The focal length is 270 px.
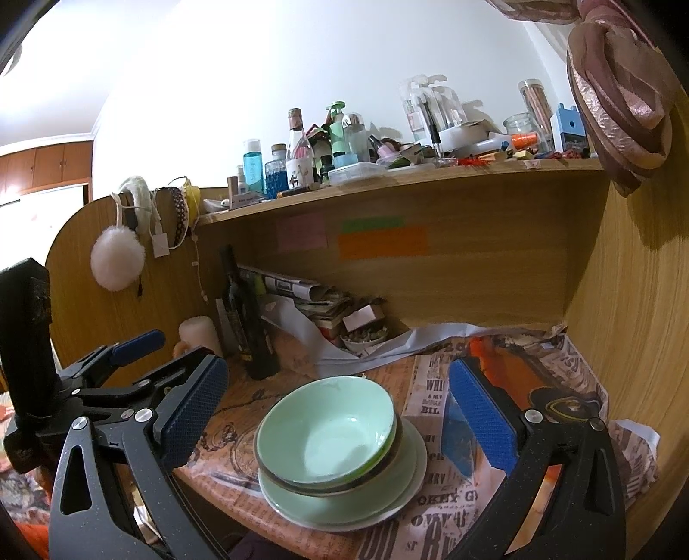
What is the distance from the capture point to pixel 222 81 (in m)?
0.65

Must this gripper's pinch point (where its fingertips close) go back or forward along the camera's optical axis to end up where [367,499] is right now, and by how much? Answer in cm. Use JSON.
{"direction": "forward", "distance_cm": 6.9}

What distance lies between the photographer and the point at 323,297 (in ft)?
1.95

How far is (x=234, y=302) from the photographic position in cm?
50.2

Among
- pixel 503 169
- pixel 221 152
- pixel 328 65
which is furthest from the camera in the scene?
pixel 221 152

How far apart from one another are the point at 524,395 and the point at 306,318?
0.45 meters

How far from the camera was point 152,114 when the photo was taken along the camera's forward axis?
83.6 centimetres

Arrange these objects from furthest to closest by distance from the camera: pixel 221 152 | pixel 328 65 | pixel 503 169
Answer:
pixel 221 152 > pixel 328 65 > pixel 503 169

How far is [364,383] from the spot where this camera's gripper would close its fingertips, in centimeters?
17.4

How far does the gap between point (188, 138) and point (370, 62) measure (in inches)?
28.10

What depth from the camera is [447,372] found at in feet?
1.51

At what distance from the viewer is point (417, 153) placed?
12.02 inches

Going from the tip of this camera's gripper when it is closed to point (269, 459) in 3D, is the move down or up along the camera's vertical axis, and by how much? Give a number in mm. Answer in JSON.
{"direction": "down", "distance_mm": 138}

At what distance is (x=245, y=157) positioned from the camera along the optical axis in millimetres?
533

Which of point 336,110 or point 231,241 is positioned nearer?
point 336,110

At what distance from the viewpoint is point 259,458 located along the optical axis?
0.21m

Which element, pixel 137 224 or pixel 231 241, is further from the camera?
pixel 231 241

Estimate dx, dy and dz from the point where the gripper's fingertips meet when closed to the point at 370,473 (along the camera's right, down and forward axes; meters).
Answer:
(0.027, 0.125, 0.056)

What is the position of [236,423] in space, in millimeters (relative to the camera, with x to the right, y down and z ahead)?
(-167, 227, 373)

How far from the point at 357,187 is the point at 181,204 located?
0.37 meters

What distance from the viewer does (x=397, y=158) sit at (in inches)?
13.17

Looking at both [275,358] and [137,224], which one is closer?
[137,224]

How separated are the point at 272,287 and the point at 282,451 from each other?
385 millimetres

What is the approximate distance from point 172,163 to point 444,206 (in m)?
1.01

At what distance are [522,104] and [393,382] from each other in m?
0.64

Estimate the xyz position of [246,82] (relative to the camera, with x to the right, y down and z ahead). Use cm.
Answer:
(-28.7, -63.2, 61.2)

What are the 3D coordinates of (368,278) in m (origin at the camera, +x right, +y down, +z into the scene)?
(0.072, -0.016, 0.617)
